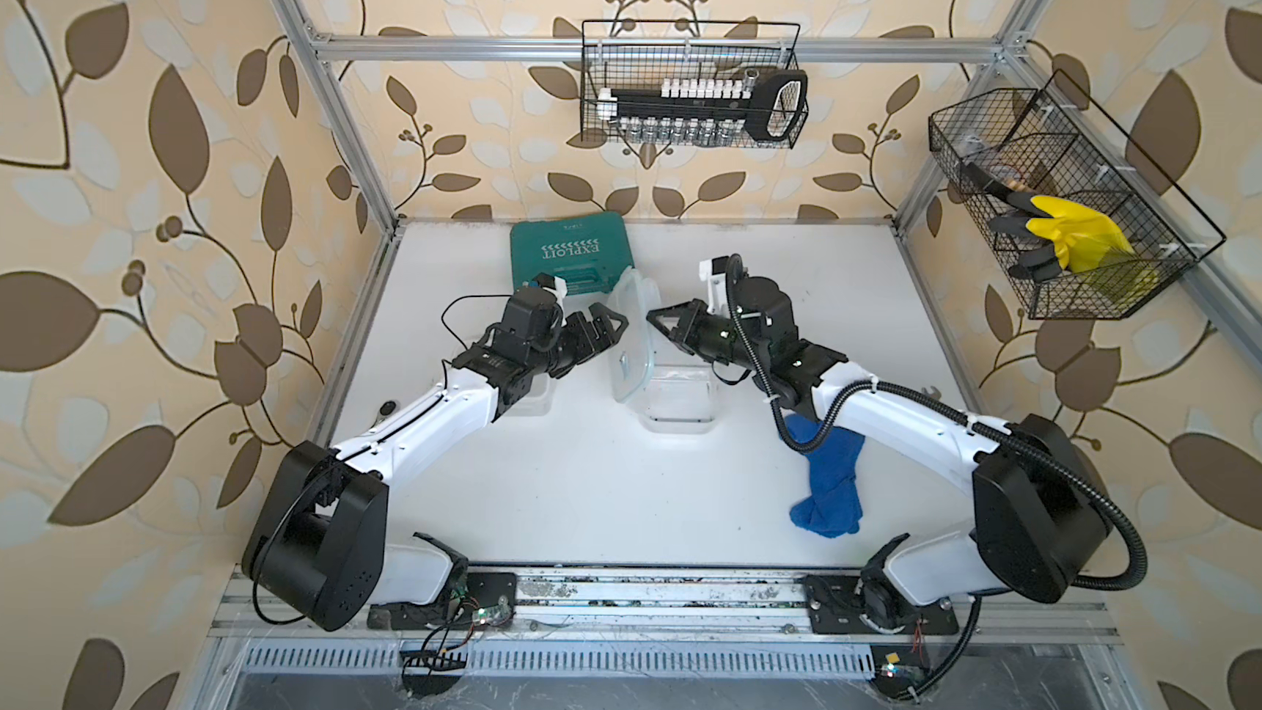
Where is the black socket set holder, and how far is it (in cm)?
(685, 113), 86.6 cm
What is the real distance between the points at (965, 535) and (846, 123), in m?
0.80
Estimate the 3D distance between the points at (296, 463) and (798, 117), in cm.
81.4
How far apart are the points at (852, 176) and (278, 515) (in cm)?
115.6
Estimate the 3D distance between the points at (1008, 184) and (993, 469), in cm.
50.1
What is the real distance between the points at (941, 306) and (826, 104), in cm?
49.9
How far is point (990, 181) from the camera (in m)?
0.74
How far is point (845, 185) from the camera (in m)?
1.20
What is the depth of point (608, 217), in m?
1.22
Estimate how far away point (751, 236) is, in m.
1.21
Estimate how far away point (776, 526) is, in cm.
82.1
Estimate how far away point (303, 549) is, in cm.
48.2
